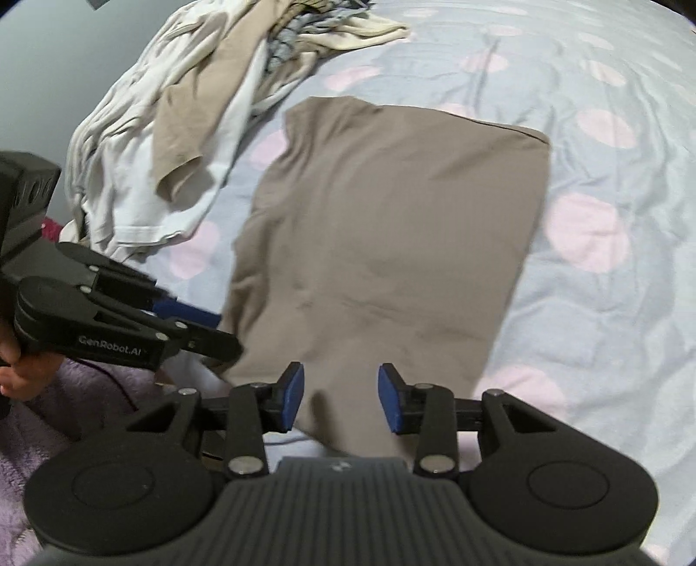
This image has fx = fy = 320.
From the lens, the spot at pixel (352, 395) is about 18.0 cm away.
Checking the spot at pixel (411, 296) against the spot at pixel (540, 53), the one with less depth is the spot at pixel (411, 296).
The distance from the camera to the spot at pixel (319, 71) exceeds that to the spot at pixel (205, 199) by 6.8 cm.
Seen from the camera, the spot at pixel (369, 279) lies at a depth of 19.6 cm.
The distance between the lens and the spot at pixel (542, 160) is 19.3 cm.
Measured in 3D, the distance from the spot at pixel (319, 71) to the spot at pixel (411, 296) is 40.3 cm.
